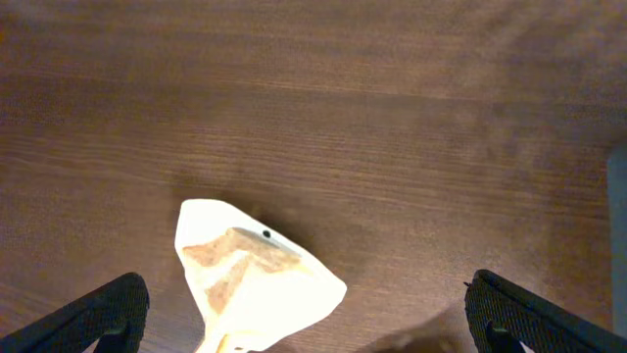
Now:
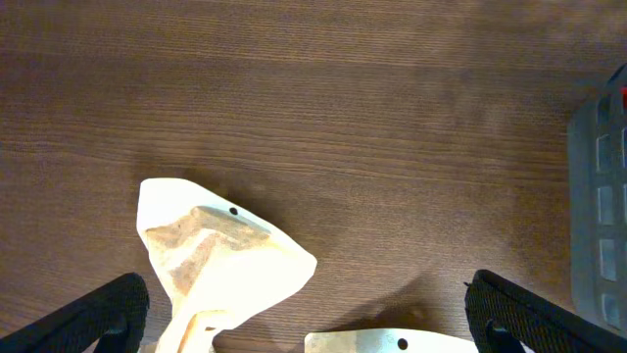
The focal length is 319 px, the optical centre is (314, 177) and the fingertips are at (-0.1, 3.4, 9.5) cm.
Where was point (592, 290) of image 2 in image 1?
out of view
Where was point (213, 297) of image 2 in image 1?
[245, 317]
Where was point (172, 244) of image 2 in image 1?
[208, 263]
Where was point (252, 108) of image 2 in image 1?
[287, 134]
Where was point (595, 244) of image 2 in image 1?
out of view
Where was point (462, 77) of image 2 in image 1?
[495, 111]
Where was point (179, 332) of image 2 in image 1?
[211, 350]
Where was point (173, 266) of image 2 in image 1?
[208, 284]
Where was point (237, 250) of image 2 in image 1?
[269, 273]
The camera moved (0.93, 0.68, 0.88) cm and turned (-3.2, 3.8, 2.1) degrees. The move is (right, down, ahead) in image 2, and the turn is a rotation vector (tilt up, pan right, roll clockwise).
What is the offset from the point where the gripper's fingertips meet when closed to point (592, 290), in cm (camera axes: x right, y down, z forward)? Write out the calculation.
In image 1: out of view, so can't triangulate
Depth ≈ 22.4 cm
Right of the camera ≈ 19.7 cm
Down from the camera ≈ 8.1 cm
From the fingertips = (right, down, depth) − fingertips = (19.7, 8.1, 22.4) − (-0.1, 3.4, 9.5) = (19.8, 4.7, 12.9) cm
Is that point where the fingertips would close? no
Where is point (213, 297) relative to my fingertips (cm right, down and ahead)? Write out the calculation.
In image 1: (245, 317)
Lens distortion: small
Corrected for the turn = (245, 317) rotated by (3.2, -3.8, -2.1) degrees = (229, 301)
Disparity in x = 229 − 213 = 16 px
Pixels from centre = 229 − 314 = -85 px
Depth = (focal length × move right − pixels from centre × move ahead) ÷ disparity = (319 × 0.93 − (-85) × 0.88) ÷ 16 = (296.67 − (-74.8)) ÷ 16 = 371.47 ÷ 16 = 23.2 cm
Right of the camera = (x − centre x) × depth ÷ focal length = (213 − 314) × 23.2 ÷ 319 = -7.3 cm
Down from the camera = (y − centre y) × depth ÷ focal length = (297 − 177) × 23.2 ÷ 319 = 8.7 cm
From the fingertips = (right, down, depth) − fingertips = (-7.3, 8.7, 23.2) − (-0.1, 3.4, 9.5) = (-7.2, 5.3, 13.7) cm
Is that point where the fingertips would close? no
